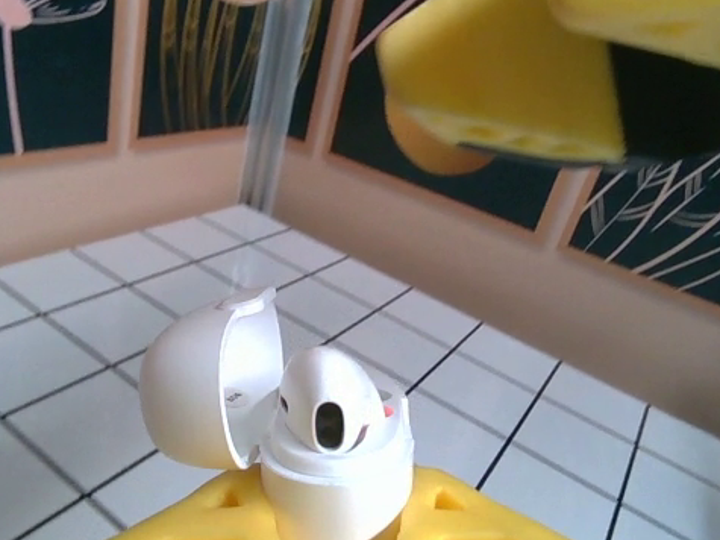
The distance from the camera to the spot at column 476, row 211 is 31 inches.
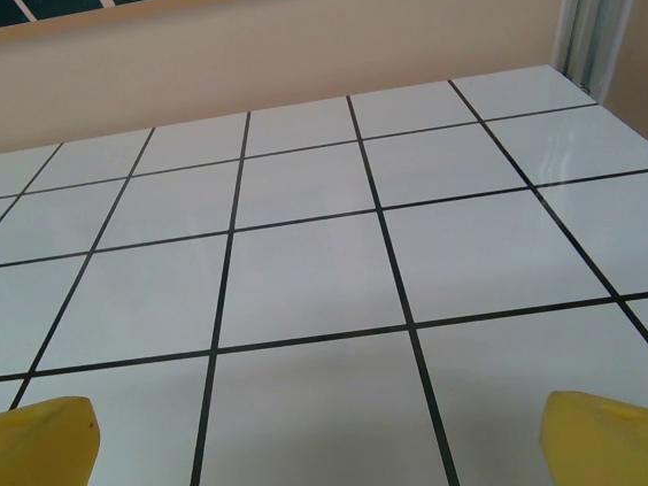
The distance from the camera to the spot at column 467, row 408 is 7 inches.
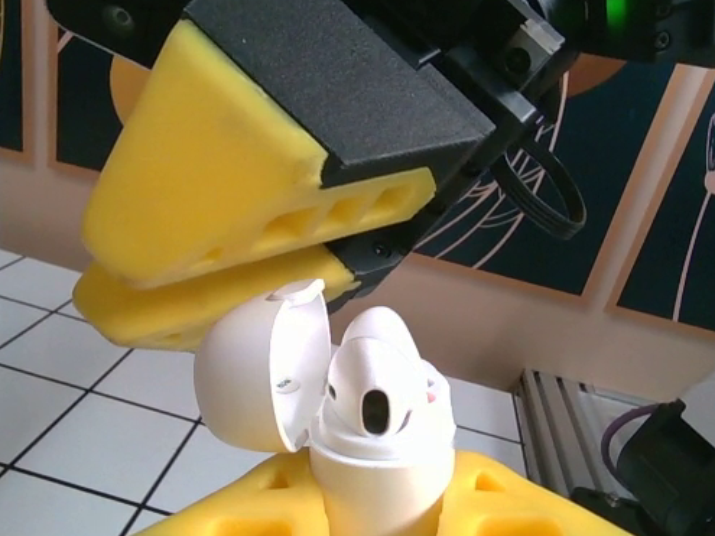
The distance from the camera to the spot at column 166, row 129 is 4 inches.
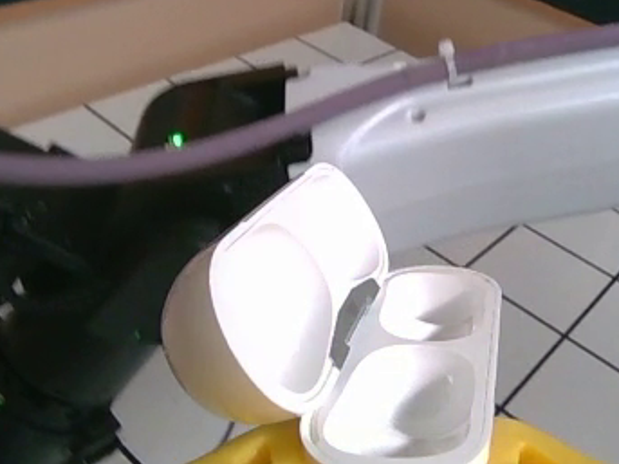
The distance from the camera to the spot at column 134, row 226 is 9 inches.
